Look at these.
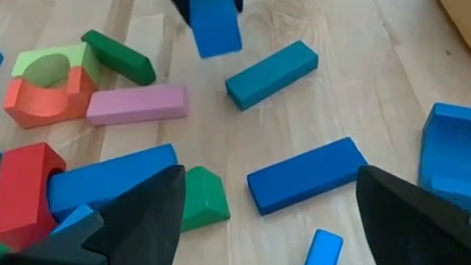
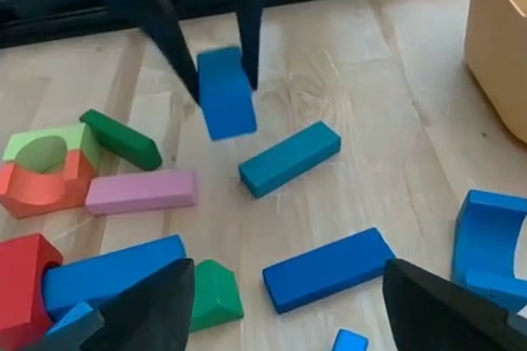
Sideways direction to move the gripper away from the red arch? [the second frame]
right
